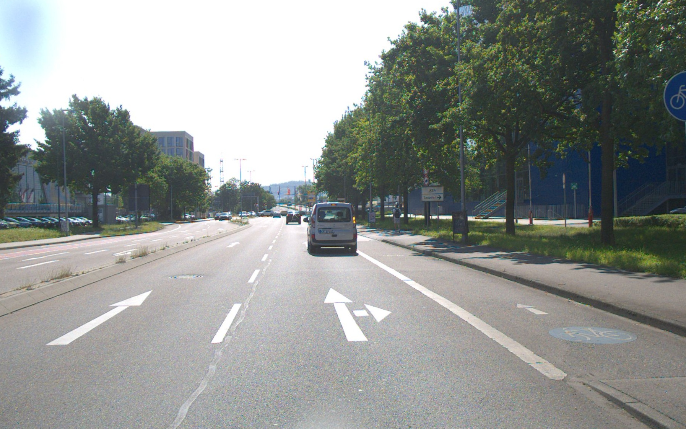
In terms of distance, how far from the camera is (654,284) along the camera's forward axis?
1067 cm

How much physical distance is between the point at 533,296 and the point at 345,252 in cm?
1243

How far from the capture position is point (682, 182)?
4995cm

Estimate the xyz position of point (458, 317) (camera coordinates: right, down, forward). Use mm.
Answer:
(1621, 1372, 8649)

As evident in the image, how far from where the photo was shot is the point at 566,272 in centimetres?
1308

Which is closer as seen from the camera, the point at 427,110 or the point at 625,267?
the point at 625,267

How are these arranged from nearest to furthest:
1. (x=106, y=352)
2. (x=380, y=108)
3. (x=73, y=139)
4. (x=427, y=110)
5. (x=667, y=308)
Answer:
(x=106, y=352) → (x=667, y=308) → (x=427, y=110) → (x=380, y=108) → (x=73, y=139)

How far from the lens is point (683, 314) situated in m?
7.98

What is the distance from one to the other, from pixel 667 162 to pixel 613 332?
5188 centimetres

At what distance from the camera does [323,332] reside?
7744 mm

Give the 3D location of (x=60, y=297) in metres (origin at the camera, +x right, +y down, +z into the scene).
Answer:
(-5.01, 1.41, 11.02)

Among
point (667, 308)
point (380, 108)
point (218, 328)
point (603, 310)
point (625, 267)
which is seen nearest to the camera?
point (218, 328)

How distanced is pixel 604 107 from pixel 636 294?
13.8 metres

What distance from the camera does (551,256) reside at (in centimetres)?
1660

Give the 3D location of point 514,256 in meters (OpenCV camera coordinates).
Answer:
(4.87, 1.13, 17.41)

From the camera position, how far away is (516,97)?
76.7 feet

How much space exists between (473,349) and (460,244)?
58.9 ft

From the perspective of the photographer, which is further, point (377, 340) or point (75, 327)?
point (75, 327)

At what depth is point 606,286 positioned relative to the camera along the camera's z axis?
34.9ft

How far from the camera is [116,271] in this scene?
15.1 meters

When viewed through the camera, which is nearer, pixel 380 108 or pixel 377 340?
pixel 377 340

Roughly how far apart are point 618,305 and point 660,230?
61.6 feet

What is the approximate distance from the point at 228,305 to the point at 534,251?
11559 mm
